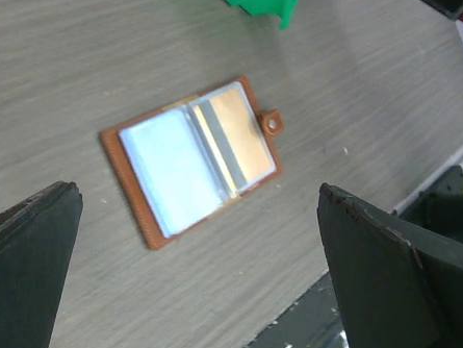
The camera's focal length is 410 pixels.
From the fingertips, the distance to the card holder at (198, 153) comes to 207 mm.
